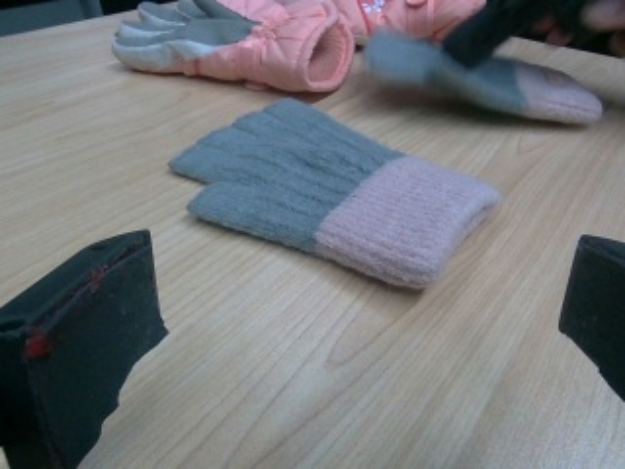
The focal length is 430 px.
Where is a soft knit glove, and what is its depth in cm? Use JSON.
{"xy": [510, 86], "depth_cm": 28.1}
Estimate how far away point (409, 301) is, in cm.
16.4
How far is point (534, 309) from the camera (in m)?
0.16
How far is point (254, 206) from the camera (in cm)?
19.4
